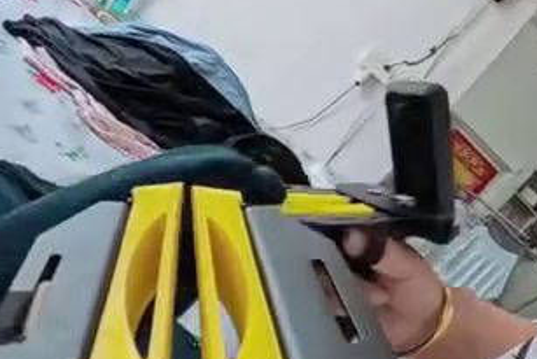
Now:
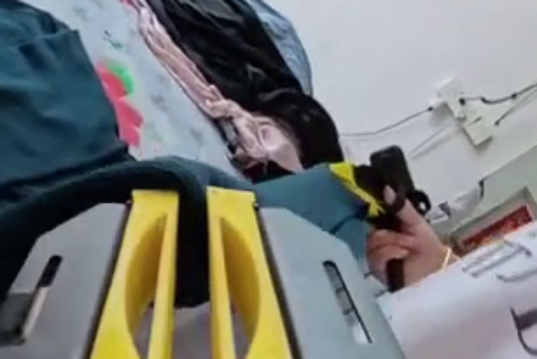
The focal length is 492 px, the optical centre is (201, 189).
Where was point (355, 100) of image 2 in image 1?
[284, 93]
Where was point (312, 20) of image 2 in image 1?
[222, 23]
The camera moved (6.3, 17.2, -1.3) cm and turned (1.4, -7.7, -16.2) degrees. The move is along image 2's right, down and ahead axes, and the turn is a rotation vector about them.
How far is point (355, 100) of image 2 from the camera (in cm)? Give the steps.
Match in image 1: (284, 93)
Lens distortion: too large to triangulate
Depth ≈ 205.5 cm
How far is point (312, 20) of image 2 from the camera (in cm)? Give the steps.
Match in image 1: (222, 23)
Lens distortion: too large to triangulate
Depth ≈ 210.9 cm
